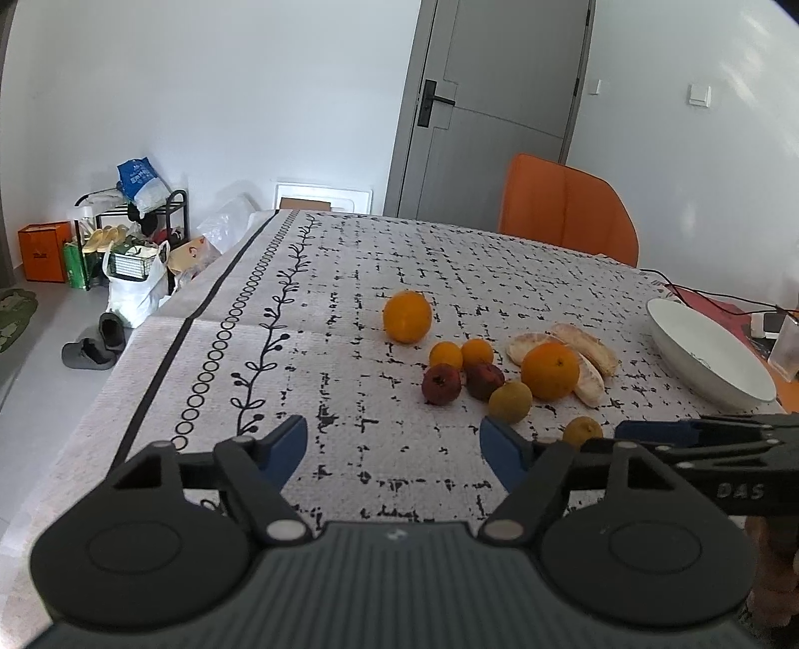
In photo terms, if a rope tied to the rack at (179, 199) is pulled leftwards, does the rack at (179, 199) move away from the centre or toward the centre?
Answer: Away from the centre
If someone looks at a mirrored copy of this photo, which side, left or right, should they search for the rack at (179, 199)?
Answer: Right
